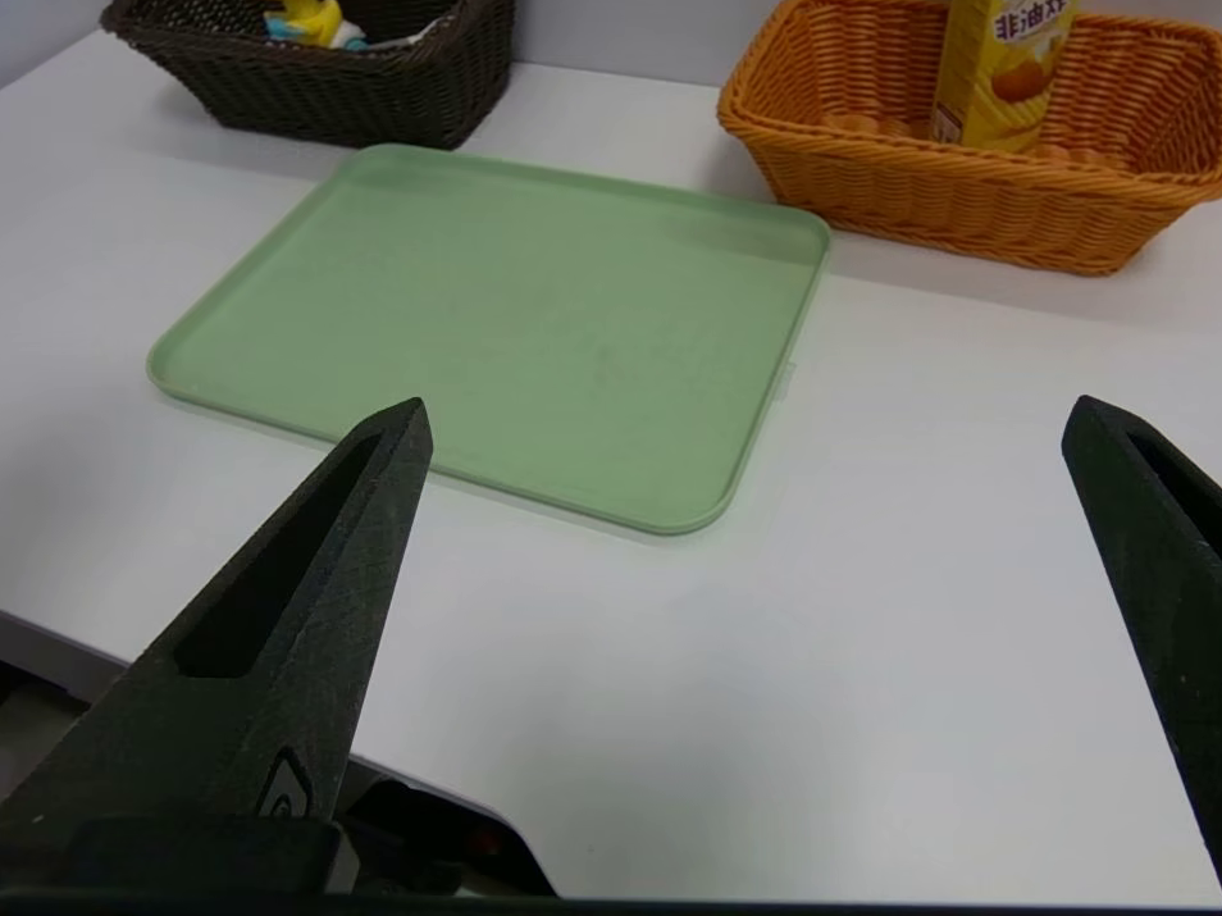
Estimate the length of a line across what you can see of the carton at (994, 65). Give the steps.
Real span ≈ 6.6 cm
Opposite edges: (941, 55), (1052, 76)
Span in pixels = √((1052 - 941)² + (76 - 55)²) = 113 px
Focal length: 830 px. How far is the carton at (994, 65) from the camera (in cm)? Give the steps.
Depth = focal length × real span / span in pixels = 830 × 6.6 / 113 = 48.5 cm
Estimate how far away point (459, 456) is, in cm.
45.7
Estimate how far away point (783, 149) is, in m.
0.488
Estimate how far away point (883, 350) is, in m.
0.487
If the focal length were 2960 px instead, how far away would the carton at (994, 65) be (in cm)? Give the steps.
Depth = focal length × real span / span in pixels = 2960 × 6.6 / 113 = 172.9 cm
